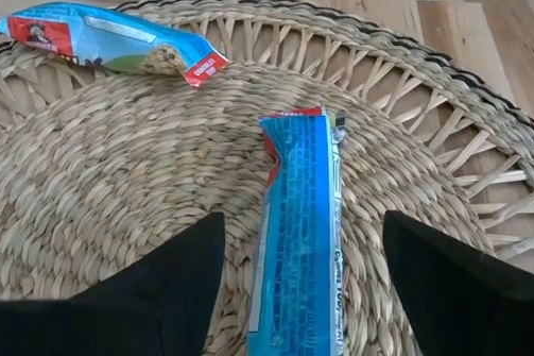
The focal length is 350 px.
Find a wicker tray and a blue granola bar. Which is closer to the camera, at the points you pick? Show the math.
Wicker tray: at (86, 186), depth ≈ 15.9 cm
Blue granola bar: at (295, 229), depth ≈ 12.0 cm
Comparison: 12.0 < 15.9
Closer: blue granola bar
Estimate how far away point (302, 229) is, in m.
0.12
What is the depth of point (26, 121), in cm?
18.1
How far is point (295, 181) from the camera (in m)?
0.13
